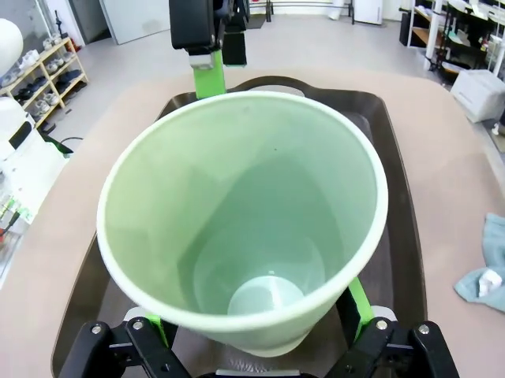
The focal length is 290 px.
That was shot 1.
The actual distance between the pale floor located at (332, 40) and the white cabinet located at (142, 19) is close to 248 cm.
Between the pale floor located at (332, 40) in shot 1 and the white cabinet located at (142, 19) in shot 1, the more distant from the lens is the white cabinet.
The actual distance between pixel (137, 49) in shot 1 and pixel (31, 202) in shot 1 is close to 329 cm.
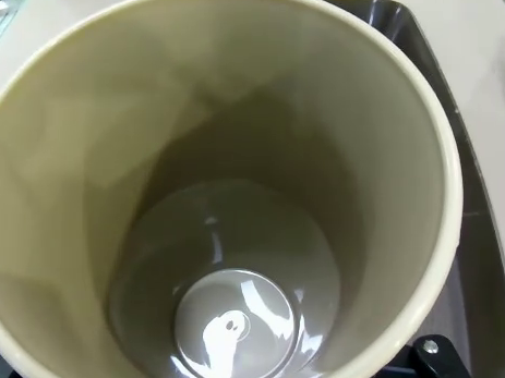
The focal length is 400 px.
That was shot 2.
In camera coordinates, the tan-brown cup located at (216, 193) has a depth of 16 cm.
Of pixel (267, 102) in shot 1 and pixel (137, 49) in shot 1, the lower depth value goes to pixel (267, 102) in shot 1.
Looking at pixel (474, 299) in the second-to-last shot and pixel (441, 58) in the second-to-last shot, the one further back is pixel (441, 58) in the second-to-last shot.
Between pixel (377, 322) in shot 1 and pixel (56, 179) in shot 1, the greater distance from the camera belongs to pixel (56, 179) in shot 1.
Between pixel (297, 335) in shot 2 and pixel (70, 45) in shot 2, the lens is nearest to pixel (70, 45) in shot 2.
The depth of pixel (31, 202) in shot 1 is 45 cm.
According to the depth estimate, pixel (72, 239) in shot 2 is 12 cm from the camera.
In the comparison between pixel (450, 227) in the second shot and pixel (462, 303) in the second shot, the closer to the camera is pixel (450, 227) in the second shot.
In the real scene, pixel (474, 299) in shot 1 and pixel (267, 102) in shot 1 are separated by 23 cm, point to point.
